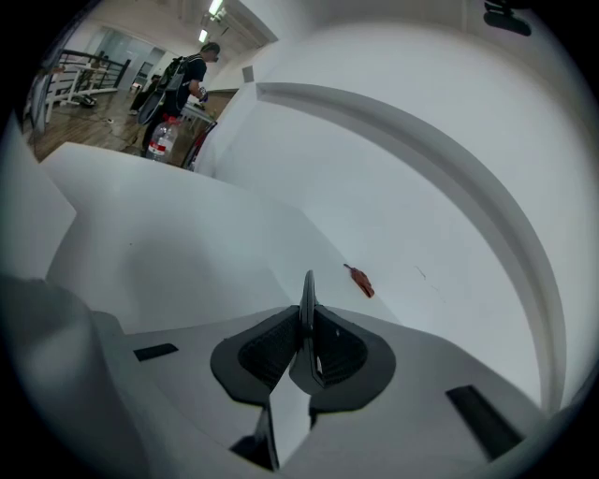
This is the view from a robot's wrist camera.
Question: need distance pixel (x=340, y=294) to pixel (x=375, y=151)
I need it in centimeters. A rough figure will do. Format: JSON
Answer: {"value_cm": 64}

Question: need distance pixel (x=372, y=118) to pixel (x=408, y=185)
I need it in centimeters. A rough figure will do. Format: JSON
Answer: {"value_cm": 40}

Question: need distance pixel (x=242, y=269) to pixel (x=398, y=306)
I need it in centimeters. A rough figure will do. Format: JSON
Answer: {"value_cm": 61}

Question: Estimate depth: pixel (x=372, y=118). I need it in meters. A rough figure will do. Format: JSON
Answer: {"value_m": 0.55}

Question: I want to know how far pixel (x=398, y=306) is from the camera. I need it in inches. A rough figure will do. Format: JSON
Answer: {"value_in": 19}

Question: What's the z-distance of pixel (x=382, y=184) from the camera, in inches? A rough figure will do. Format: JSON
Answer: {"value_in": 22}

